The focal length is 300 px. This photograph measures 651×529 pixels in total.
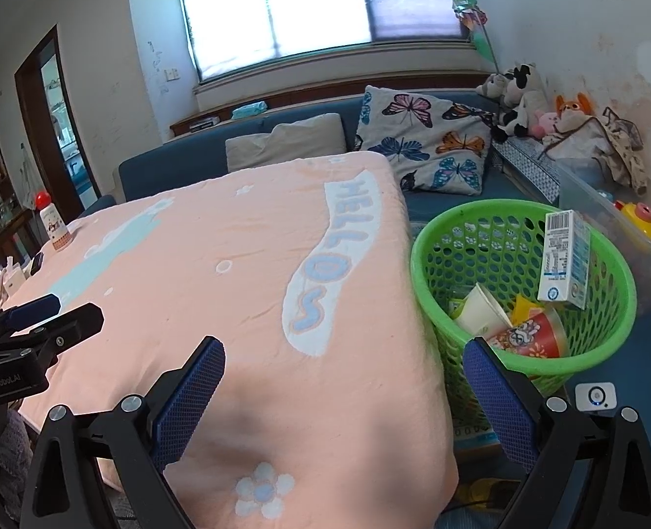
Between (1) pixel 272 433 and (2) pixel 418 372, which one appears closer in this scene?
(1) pixel 272 433

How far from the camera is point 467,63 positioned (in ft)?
5.097

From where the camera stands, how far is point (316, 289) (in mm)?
327

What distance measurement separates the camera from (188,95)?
183.1 cm

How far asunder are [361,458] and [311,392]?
0.068m

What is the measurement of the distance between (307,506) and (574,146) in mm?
1095

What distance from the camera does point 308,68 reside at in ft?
5.743

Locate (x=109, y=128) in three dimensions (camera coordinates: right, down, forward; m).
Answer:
(-1.500, -0.906, 1.518)

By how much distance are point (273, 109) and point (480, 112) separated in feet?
3.512

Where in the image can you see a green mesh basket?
(602, 340)

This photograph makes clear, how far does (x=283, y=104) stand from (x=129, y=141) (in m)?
1.075

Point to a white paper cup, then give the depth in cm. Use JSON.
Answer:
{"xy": [481, 314], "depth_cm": 31.1}

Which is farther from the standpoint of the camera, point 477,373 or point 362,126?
point 362,126

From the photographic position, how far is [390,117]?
1.143 m

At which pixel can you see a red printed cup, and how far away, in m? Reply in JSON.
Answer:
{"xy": [532, 339], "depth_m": 0.256}

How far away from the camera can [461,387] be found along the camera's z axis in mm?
291

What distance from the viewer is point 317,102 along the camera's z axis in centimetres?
136.3

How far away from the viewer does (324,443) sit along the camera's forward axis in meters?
0.190

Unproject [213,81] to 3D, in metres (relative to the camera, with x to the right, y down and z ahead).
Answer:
(-0.869, -1.367, 1.873)

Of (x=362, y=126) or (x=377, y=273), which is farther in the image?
(x=362, y=126)
